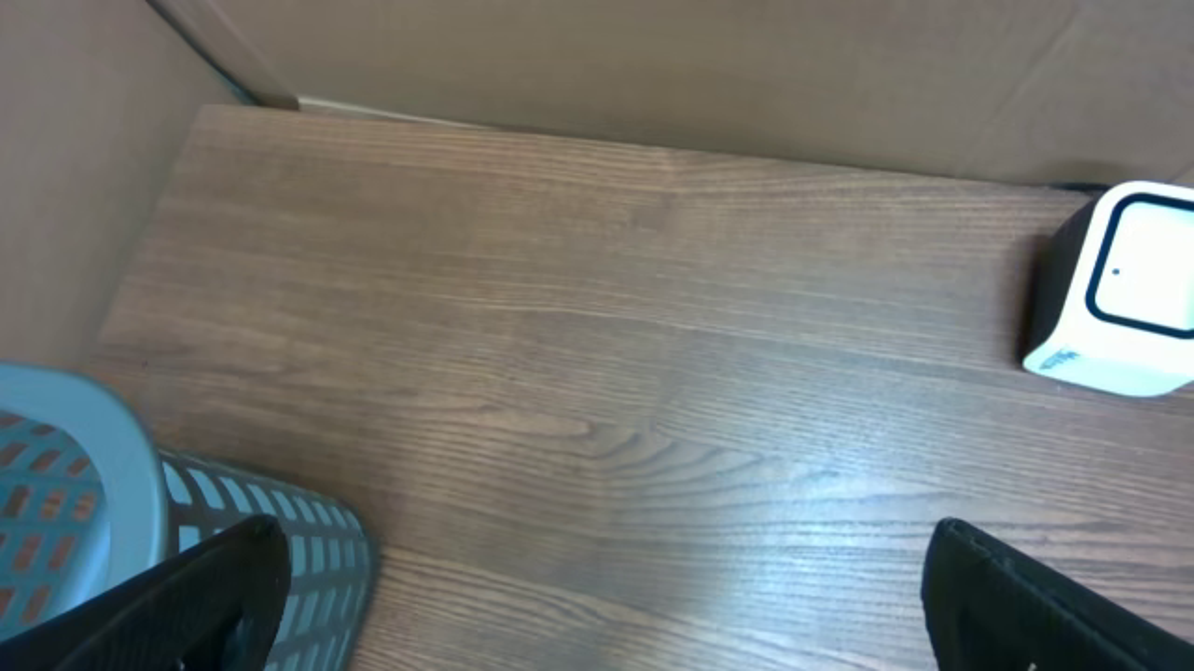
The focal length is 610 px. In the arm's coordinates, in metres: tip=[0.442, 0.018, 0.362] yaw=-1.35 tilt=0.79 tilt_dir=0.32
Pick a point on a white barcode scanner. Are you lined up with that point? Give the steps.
White barcode scanner: at (1112, 291)
Spot straight below the gripper: (645, 546)
Gap right in the picture ~ 0.306 m
Gap up in the picture ~ 0.159 m
Picture right, in the arm's axes = (cos(yaw), sin(yaw)) = (cos(-1.35), sin(-1.35)) = (0.219, -0.976)
Picture up, in the arm's axes = (-sin(yaw), cos(yaw)) = (0.976, 0.219)
Move = gap right * picture right + gap up * picture up = 0.306 * (0.219, -0.976) + 0.159 * (0.976, 0.219) = (0.222, -0.264) m
New position = tip + move = (0.442, 0.018) + (0.222, -0.264) = (0.664, -0.246) m
Length of the move = sqrt(0.222**2 + (-0.264)**2) = 0.345 m
Lined up (within 0.02 m)? 0.345 >= 0.02, so no
